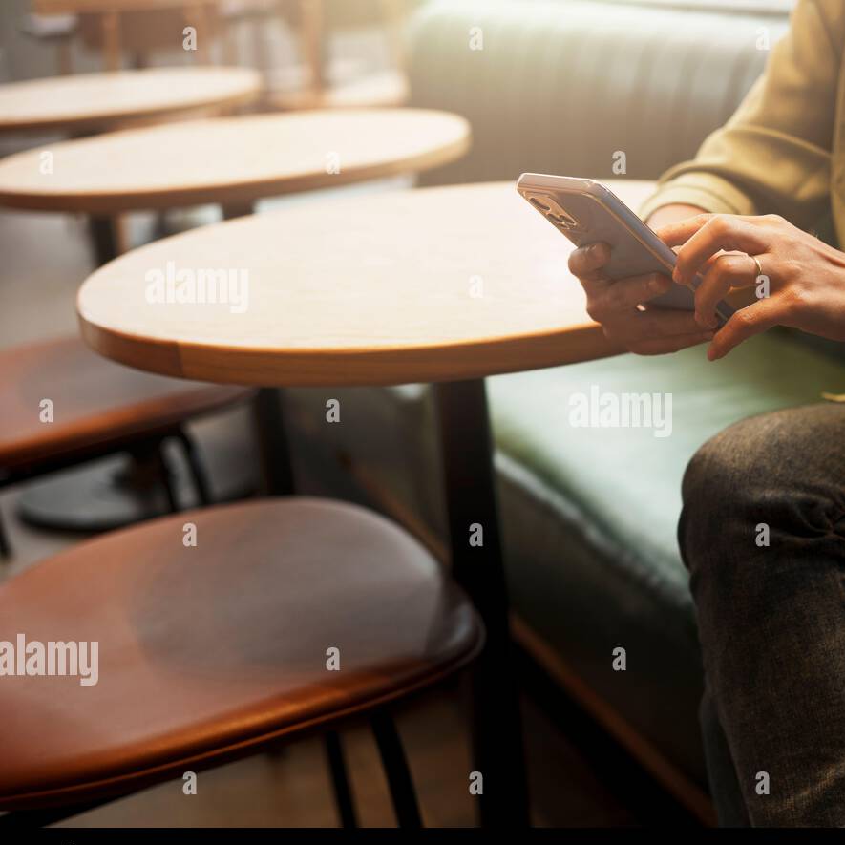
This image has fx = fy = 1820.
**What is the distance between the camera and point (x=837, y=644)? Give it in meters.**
1.034 m

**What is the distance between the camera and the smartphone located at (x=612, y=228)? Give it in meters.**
1.022 m

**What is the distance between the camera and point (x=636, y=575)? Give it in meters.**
1.377 m

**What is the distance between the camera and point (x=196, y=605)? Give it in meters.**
1.215 m

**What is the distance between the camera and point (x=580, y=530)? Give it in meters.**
1.467 m

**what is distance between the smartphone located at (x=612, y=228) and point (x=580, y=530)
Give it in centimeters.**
48.3 cm

